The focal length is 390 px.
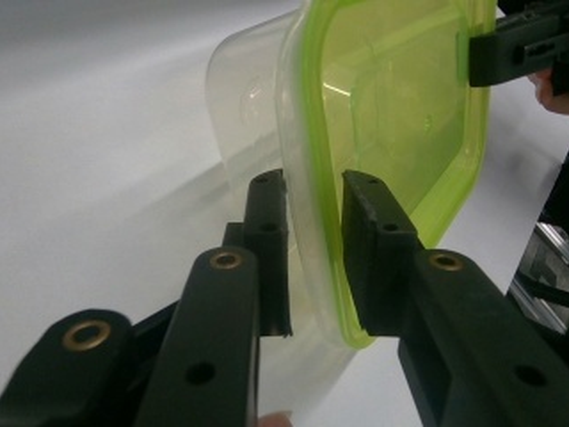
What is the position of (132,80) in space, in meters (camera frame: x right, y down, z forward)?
(-0.066, -0.057, 0.167)

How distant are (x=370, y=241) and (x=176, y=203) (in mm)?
91

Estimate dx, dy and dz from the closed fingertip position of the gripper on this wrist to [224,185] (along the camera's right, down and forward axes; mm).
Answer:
(-31, -7, 58)

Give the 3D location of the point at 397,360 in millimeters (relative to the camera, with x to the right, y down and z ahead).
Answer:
(49, 64, 166)

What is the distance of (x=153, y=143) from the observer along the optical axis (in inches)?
6.25

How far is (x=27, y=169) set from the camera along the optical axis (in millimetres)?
131

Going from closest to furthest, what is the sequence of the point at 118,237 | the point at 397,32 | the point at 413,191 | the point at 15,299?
the point at 15,299
the point at 118,237
the point at 397,32
the point at 413,191

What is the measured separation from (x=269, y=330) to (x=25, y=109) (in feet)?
0.41

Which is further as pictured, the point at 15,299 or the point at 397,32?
the point at 397,32

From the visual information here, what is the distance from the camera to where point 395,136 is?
18.1 centimetres

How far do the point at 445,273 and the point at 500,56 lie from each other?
15.0cm

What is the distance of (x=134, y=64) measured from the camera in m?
0.17

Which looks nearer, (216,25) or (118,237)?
(118,237)

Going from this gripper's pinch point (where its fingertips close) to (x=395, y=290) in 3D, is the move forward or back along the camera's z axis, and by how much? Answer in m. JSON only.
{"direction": "back", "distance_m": 0.023}

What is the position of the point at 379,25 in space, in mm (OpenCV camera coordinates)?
(37, -73, 149)

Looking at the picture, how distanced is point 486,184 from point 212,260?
0.808 feet

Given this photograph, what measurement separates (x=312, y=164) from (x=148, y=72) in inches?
4.46

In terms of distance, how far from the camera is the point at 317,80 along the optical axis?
0.09 m

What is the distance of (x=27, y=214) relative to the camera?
12.5 centimetres

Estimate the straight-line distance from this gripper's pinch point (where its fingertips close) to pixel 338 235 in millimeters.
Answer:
14

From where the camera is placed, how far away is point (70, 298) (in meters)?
0.12

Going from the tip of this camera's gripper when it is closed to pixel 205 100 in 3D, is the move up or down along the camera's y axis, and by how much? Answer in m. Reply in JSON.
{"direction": "up", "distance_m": 0.048}

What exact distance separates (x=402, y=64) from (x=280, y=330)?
0.436 feet

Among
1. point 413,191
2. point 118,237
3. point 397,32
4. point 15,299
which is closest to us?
point 15,299

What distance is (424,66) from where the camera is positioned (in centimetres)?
17.5

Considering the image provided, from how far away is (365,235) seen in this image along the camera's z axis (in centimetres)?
8.8

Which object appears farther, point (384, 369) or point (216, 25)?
point (216, 25)
